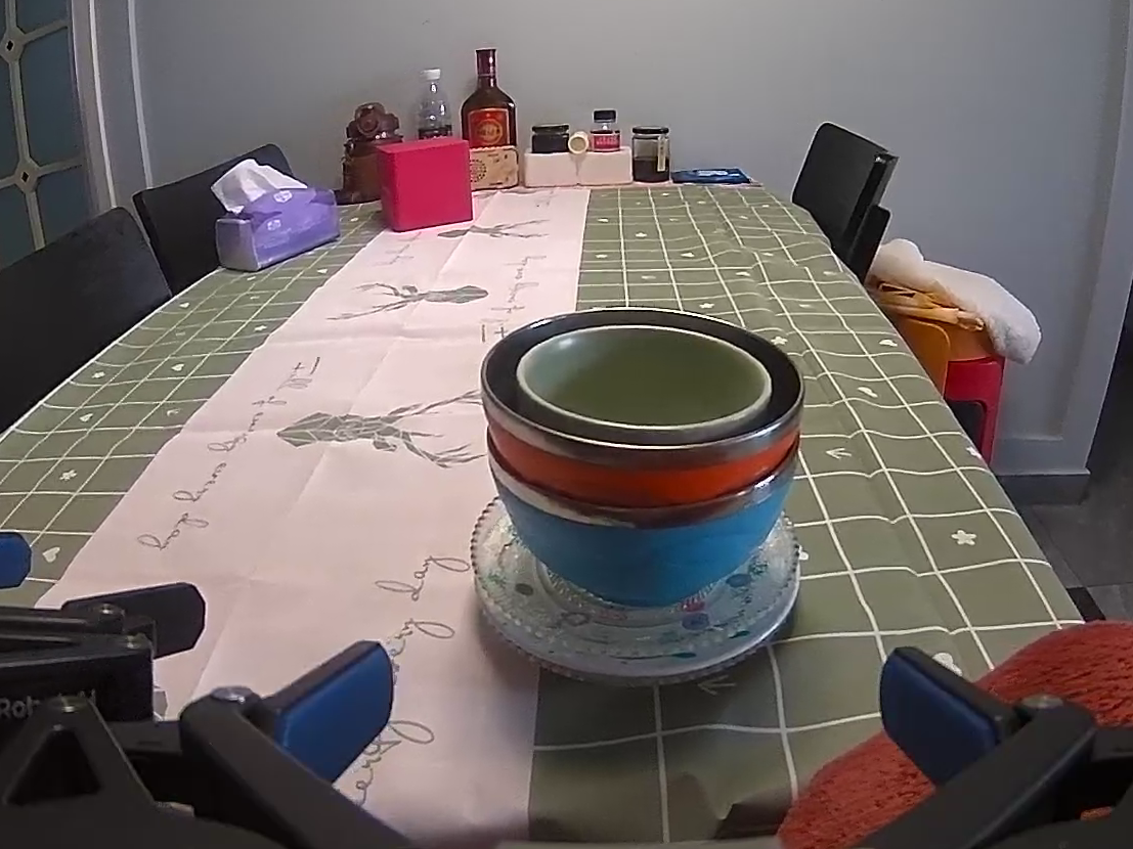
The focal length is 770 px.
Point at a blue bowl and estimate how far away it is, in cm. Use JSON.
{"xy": [630, 557], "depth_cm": 28.0}
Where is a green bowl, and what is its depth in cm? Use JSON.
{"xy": [597, 383], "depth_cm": 31.8}
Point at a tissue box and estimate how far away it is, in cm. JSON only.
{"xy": [278, 225], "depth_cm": 88.7}
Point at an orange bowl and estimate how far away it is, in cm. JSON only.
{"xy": [574, 479], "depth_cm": 26.5}
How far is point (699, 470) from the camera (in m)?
0.262
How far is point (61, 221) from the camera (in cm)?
144.1
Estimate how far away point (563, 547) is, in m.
0.288
